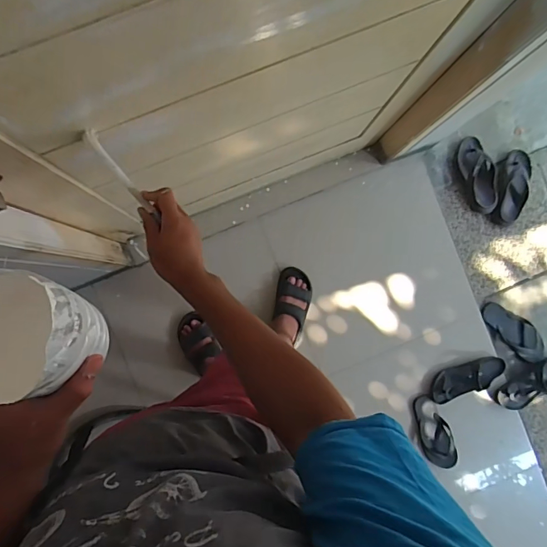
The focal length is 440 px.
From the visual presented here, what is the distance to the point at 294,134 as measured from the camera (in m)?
1.023

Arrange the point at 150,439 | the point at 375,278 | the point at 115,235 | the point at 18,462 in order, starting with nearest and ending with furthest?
1. the point at 18,462
2. the point at 150,439
3. the point at 115,235
4. the point at 375,278

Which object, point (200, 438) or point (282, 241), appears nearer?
point (200, 438)

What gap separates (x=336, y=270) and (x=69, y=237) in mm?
880

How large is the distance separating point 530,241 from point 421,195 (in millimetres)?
445

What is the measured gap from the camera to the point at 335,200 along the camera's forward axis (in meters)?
1.575

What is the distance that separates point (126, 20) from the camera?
17.19 inches

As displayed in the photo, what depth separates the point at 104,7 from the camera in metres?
0.394

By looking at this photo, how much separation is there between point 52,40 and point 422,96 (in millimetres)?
942

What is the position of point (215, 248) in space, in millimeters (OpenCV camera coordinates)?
(-202, -86, 1522)

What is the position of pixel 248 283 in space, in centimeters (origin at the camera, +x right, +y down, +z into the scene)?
(-8.8, 3.7, 150.5)

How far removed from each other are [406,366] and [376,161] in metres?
0.725

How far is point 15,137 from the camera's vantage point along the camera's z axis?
0.540m

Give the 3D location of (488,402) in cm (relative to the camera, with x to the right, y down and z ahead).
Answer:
(77.8, 46.9, 158.4)

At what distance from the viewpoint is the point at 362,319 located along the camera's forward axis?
1543 mm

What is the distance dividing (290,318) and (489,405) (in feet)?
2.696

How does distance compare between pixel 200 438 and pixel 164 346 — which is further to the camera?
pixel 164 346

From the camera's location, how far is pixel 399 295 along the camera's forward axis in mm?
1546

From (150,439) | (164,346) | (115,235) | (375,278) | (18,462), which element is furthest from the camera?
(375,278)

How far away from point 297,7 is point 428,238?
1.237 m

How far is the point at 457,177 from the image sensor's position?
1.593 metres

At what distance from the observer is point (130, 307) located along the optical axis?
58.45 inches

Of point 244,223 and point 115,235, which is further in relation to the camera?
point 244,223
